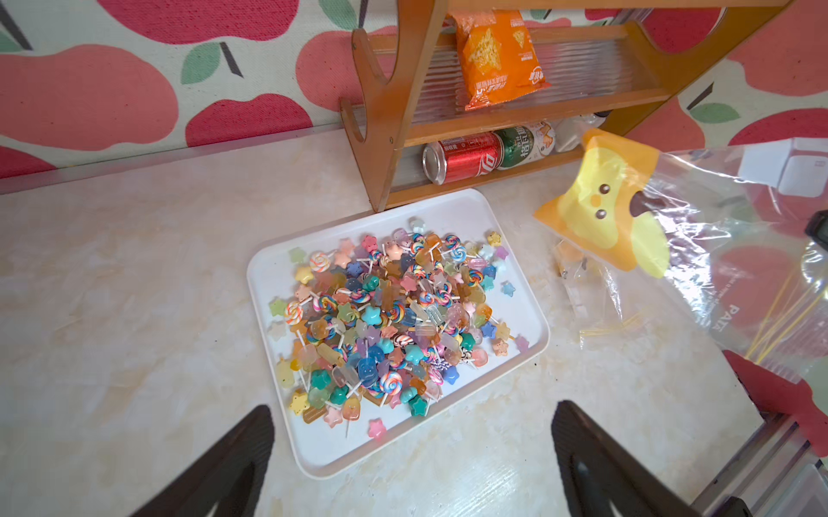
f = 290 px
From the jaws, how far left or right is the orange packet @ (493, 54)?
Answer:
Right 9.7 centimetres.
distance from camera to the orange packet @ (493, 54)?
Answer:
33.1 centimetres.
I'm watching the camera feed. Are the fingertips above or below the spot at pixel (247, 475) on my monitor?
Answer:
Above.
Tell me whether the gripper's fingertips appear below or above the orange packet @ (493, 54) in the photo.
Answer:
Below.
